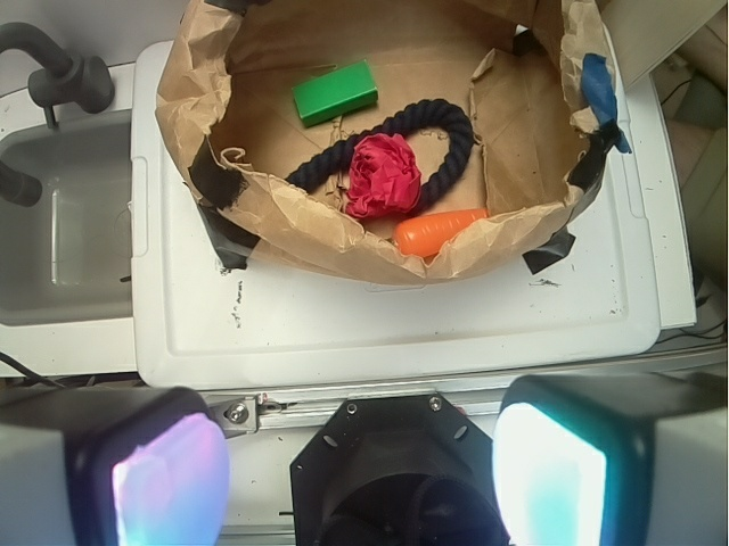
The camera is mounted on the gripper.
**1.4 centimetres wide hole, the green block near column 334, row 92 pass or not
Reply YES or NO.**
NO

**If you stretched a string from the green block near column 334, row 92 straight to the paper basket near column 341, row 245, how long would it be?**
17.6 centimetres

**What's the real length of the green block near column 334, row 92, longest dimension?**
6.2 centimetres

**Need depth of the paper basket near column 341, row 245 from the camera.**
15.7 centimetres

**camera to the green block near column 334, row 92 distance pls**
27.9 centimetres

